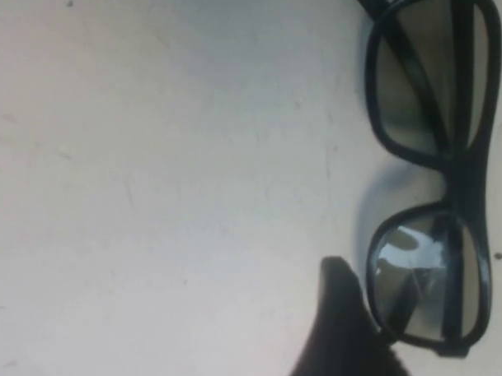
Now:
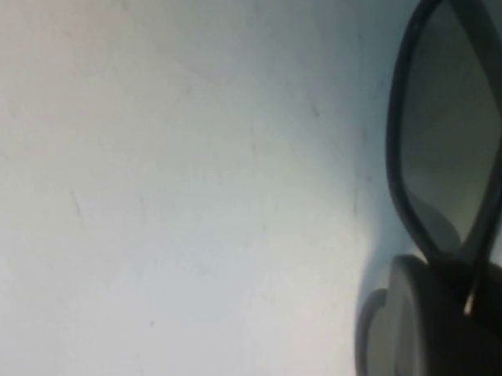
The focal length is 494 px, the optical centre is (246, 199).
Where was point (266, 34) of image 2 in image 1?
[260, 62]
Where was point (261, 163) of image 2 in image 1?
[264, 148]
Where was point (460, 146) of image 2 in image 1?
[390, 121]
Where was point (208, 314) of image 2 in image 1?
[235, 266]
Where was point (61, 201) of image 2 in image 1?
[123, 194]
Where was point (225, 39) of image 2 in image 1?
[234, 68]
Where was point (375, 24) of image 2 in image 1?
[328, 50]
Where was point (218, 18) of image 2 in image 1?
[228, 55]
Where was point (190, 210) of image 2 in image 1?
[217, 188]
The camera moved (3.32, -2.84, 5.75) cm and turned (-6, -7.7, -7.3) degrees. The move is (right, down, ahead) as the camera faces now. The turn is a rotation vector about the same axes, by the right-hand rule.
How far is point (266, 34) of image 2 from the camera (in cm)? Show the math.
Same point in image 1: (260, 62)
Lens distortion: small
With the camera's turn undone = (260, 62) rotated by (6, 7.7, 7.3) degrees = (350, 9)
Parallax in x = 350 - 266 = 84 px
Pixels from centre = 350 - 246 = 104 px
Depth = (focal length · move right - pixels from centre · move ahead) / parallax = (494 · 3.32 - 104 · 5.75) / 84 = (1640.08 - 598) / 84 = 1042.08 / 84 = 12.4 cm
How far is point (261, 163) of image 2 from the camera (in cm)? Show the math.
Same point in image 1: (264, 148)
Lens distortion: small
With the camera's turn undone = (264, 148) rotated by (6, 7.7, 7.3) degrees = (342, 101)
Parallax in x = 342 - 261 = 81 px
Pixels from centre = 342 - 246 = 96 px
Depth = (focal length · move right - pixels from centre · move ahead) / parallax = (494 · 3.32 - 96 · 5.75) / 81 = (1640.08 - 552) / 81 = 1088.08 / 81 = 13.4 cm
